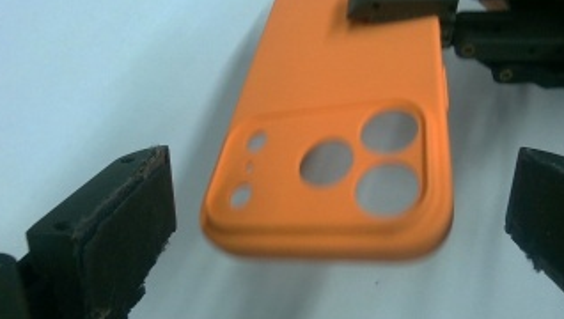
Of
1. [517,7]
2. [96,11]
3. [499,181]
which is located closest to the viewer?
[517,7]

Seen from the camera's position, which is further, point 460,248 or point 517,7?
point 460,248

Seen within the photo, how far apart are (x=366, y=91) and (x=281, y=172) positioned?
0.038 meters

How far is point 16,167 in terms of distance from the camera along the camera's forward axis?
0.197 meters

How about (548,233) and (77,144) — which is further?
(77,144)

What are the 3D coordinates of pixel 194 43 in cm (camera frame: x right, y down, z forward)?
(-5.3, -7.0, 23.3)

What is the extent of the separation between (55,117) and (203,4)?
0.110 meters

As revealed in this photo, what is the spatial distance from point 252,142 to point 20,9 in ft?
0.660

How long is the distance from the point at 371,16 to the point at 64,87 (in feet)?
0.560

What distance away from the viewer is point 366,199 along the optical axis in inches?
7.96

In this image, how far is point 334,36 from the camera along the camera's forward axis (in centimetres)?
14.3

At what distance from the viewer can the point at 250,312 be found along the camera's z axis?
178mm

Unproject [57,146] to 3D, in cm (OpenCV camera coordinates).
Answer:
(-11.4, -0.7, 20.2)

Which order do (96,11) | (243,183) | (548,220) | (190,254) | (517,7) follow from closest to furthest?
(548,220)
(243,183)
(517,7)
(190,254)
(96,11)

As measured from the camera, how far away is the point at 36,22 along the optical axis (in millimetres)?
231

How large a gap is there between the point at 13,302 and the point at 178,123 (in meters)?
0.162

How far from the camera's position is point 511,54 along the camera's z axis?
0.144m

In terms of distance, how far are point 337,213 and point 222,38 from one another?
0.555 feet

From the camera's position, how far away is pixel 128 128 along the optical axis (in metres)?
0.209

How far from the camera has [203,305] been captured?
0.178m

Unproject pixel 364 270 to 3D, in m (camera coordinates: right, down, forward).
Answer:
(0.041, 0.054, 0.188)

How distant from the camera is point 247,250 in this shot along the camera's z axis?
108mm
